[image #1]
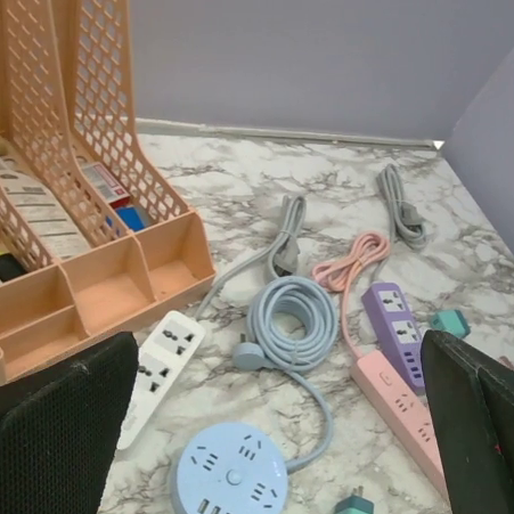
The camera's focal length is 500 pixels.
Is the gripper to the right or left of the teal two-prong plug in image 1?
left
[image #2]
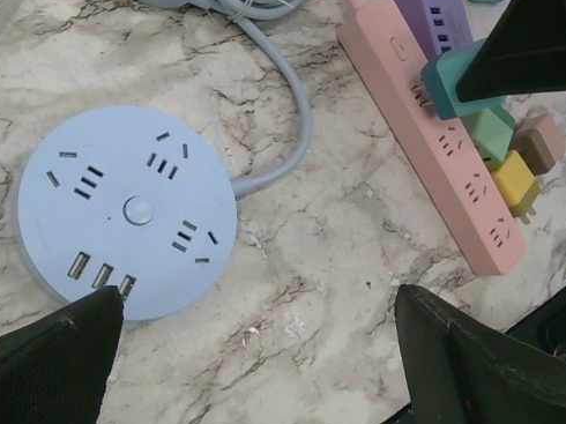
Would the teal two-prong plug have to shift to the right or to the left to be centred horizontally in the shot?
left
